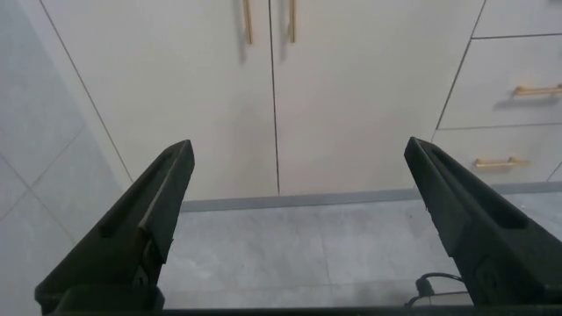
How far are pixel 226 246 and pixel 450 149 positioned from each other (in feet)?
2.281

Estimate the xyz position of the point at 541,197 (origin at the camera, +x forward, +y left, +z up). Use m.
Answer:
(0.968, -0.908, -0.129)

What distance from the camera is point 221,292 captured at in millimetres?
758

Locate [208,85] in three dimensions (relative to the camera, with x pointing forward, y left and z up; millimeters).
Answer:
(609, 147, 160)

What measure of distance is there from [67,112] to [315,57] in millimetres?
525

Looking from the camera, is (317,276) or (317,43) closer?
(317,43)

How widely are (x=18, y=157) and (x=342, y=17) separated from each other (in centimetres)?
62.6

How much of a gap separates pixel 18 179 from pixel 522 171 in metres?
1.247

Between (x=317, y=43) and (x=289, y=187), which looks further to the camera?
(x=289, y=187)

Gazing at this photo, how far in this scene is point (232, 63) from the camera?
584 millimetres

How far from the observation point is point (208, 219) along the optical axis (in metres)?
0.933

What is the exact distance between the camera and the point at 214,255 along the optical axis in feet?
2.752

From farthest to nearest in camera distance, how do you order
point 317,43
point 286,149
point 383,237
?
1. point 383,237
2. point 286,149
3. point 317,43

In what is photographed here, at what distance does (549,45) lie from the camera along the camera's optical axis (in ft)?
1.960

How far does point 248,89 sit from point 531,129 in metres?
0.751

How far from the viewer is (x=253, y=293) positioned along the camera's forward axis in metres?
0.754

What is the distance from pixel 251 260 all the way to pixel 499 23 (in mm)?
809

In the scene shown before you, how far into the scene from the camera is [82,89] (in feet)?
1.940

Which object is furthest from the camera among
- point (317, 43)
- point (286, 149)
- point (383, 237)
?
point (383, 237)

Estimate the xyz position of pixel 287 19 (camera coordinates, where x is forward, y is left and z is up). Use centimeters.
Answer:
(53.8, -1.9, 26.5)

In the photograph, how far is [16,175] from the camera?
0.480m

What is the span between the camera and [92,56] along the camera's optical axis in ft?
1.806
